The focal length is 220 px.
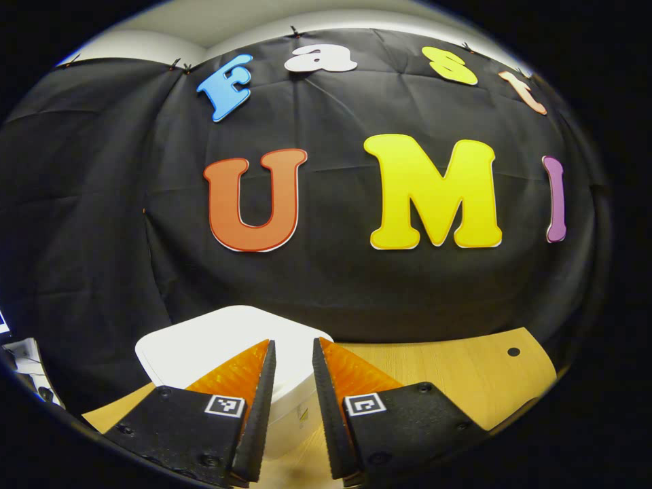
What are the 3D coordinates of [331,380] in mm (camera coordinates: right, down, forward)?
(5, 73, 85)

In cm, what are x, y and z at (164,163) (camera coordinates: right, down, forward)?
(-52.6, -31.9, 53.0)

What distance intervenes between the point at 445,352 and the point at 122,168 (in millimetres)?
1211

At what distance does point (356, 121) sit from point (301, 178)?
8.52 inches

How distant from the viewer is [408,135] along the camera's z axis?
0.422m

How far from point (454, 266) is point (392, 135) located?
0.362 m

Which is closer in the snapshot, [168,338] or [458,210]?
[168,338]

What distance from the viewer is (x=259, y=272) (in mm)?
507

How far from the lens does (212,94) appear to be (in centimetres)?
49.2

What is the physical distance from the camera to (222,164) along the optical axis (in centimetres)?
50.3

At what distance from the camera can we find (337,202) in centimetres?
46.5

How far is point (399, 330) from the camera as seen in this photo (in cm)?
50.1

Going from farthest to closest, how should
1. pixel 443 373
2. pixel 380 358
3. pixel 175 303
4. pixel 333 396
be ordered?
pixel 175 303
pixel 380 358
pixel 443 373
pixel 333 396

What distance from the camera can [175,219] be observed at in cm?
53.4

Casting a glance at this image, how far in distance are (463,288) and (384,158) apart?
38.8 cm

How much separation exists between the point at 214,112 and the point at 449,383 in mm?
1077

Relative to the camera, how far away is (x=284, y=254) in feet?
1.620

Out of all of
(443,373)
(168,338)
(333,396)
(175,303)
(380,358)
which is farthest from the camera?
(175,303)

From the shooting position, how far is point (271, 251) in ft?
1.635

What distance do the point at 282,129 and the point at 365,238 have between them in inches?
14.60

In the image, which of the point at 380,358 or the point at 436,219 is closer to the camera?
the point at 436,219

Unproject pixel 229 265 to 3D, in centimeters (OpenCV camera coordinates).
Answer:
(-24.6, 6.2, 51.8)

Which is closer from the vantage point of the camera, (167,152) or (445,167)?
(445,167)
